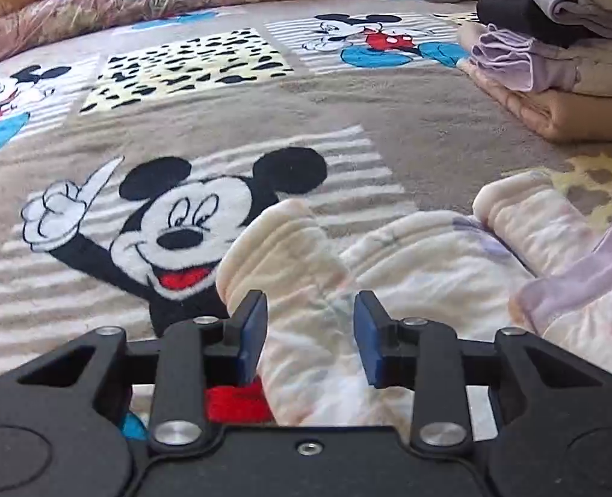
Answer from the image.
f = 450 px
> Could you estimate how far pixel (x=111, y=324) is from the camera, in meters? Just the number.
0.221
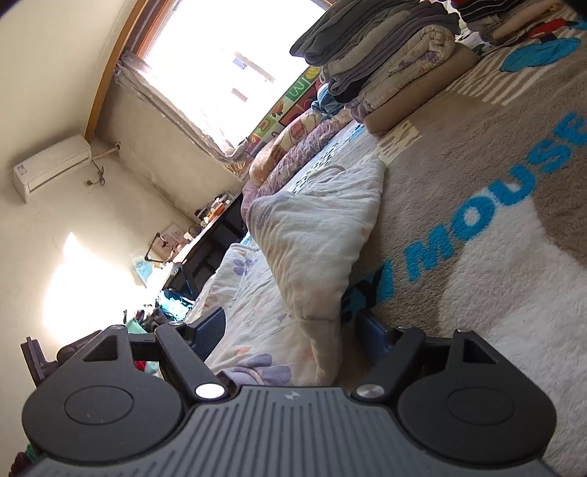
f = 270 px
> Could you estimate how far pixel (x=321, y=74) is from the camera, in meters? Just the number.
0.406
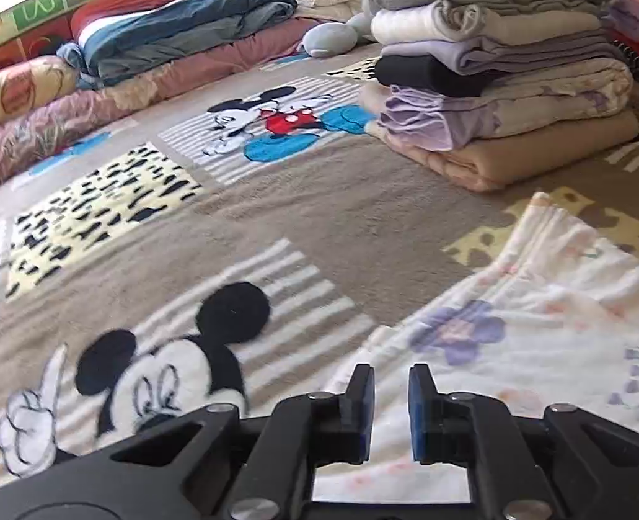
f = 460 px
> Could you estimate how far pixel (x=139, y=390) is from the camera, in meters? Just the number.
0.282
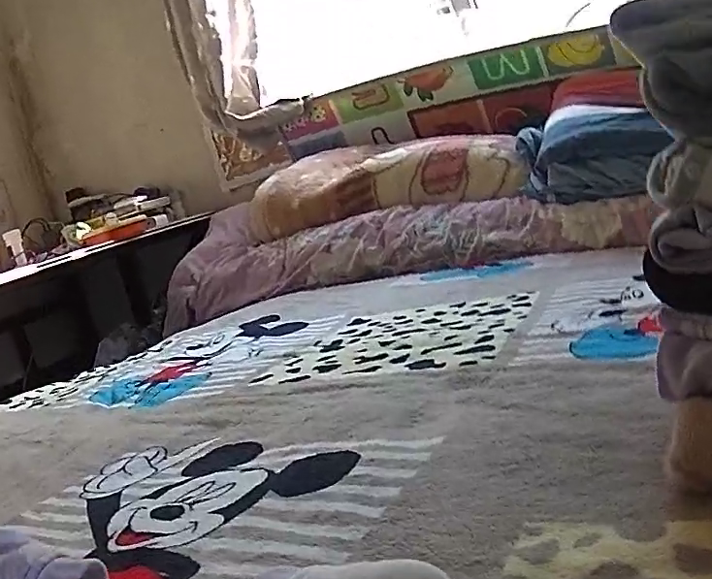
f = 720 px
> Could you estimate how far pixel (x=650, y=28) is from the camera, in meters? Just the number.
0.322
